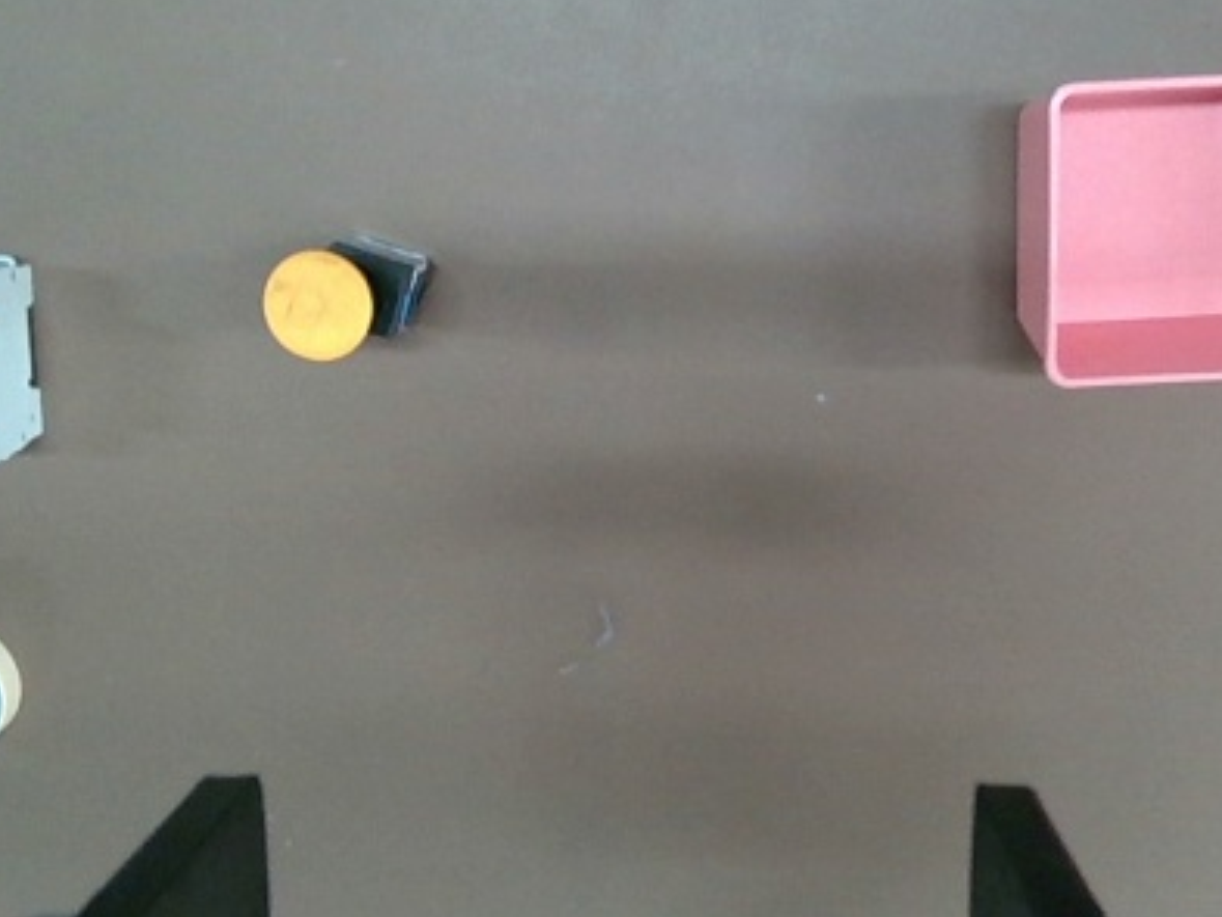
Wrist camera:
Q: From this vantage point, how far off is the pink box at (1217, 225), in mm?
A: 495 mm.
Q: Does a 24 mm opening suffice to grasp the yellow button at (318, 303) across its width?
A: Nope.
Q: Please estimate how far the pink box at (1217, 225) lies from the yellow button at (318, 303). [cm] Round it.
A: 36 cm.
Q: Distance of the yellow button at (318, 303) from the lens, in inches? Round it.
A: 17 in.
